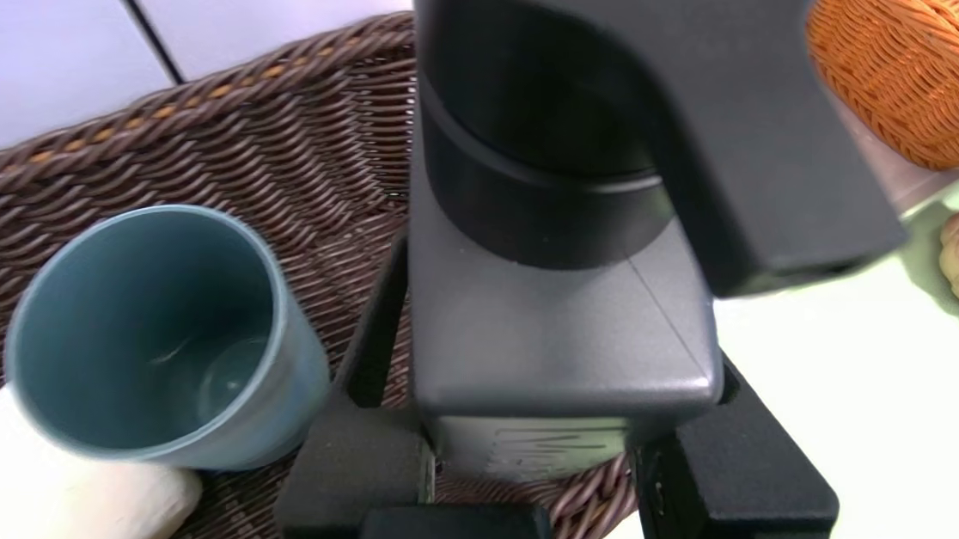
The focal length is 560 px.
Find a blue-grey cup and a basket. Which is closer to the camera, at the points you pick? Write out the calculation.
Blue-grey cup: at (166, 365), depth ≈ 22.9 cm
Basket: at (914, 32), depth ≈ 27.9 cm
Comparison: 22.9 < 27.9
Answer: blue-grey cup
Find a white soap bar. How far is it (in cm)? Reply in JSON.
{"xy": [44, 503], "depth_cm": 19.8}
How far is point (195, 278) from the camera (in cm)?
20.5
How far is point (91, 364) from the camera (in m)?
0.175
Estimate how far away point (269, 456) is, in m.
0.211
